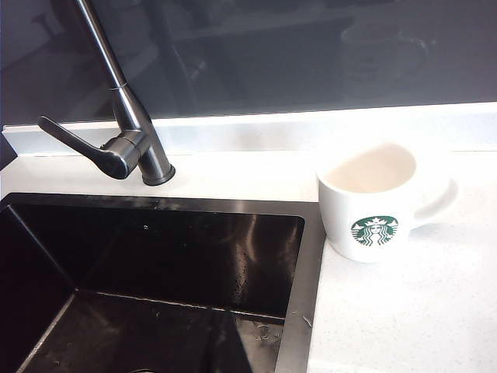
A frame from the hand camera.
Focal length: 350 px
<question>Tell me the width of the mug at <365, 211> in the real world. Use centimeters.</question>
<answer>9.5 centimeters</answer>
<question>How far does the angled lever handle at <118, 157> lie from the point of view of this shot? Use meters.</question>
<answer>0.417 meters</answer>
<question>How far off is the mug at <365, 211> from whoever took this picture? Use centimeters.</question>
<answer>28.9 centimeters</answer>
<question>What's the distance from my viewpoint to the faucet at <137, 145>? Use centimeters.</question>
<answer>44.6 centimeters</answer>
